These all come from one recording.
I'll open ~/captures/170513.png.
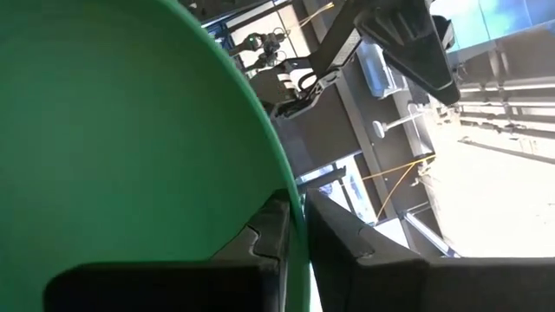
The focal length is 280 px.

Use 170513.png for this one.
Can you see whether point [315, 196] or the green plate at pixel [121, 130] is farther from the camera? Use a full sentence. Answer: From the camera's viewpoint, the farther of point [315, 196] and the green plate at pixel [121, 130] is the green plate at pixel [121, 130].
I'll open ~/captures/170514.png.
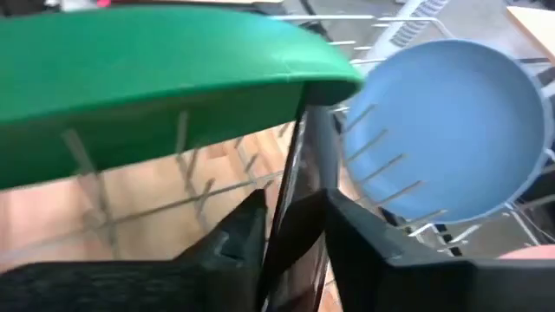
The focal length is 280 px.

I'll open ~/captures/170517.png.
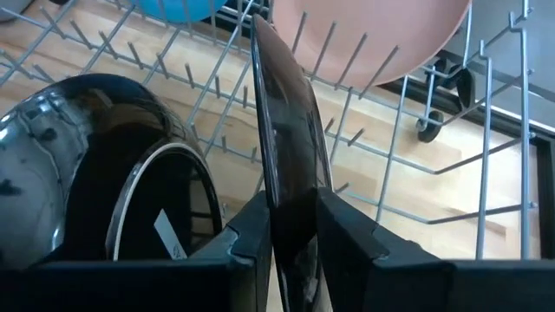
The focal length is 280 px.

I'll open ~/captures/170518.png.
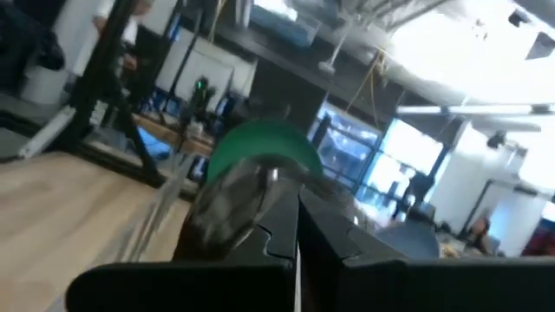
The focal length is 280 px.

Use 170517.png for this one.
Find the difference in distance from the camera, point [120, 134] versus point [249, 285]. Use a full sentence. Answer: How much farther point [120, 134] is than point [249, 285] from the camera: 7.9 cm.
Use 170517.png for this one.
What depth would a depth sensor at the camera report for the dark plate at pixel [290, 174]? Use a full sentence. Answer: The camera's distance to the dark plate at pixel [290, 174] comes out to 10.0 cm.
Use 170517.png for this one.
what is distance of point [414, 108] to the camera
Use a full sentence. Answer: Along the camera's viewing axis, point [414, 108] is 39.5 cm out.
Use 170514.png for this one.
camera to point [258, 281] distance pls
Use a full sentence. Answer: From the lens, point [258, 281] is about 8.2 cm away.
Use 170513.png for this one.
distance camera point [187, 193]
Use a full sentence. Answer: From where the picture was taken, point [187, 193] is about 13.9 cm away.
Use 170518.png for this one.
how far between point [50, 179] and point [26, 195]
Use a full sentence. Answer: Going straight from point [50, 179] to point [26, 195] covers 8.1 cm.
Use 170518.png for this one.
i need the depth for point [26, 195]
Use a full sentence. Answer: Point [26, 195] appears at a camera distance of 44.8 cm.
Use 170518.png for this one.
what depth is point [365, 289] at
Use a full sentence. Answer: Along the camera's viewing axis, point [365, 289] is 4.5 cm out.
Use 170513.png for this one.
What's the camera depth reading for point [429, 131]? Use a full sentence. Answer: Point [429, 131] has a depth from the camera of 385.5 cm.
